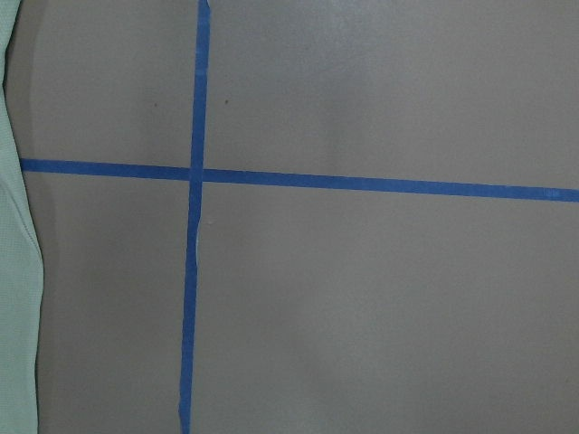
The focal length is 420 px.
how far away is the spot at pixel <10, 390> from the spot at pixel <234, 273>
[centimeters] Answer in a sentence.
The Euclidean distance from the spot at pixel <234, 273> to the spot at pixel <10, 390> measures 20 cm.

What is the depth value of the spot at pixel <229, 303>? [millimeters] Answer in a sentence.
The spot at pixel <229, 303> sits 335 mm from the camera.

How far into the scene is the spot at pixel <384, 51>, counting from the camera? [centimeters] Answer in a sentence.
The spot at pixel <384, 51> has a depth from the camera of 32 cm.

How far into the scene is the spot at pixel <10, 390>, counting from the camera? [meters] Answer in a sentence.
The spot at pixel <10, 390> sits 0.33 m from the camera.

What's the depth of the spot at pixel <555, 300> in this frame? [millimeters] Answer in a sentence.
Looking through the camera, the spot at pixel <555, 300> is about 341 mm away.

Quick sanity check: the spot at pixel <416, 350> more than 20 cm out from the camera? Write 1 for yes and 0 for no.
1

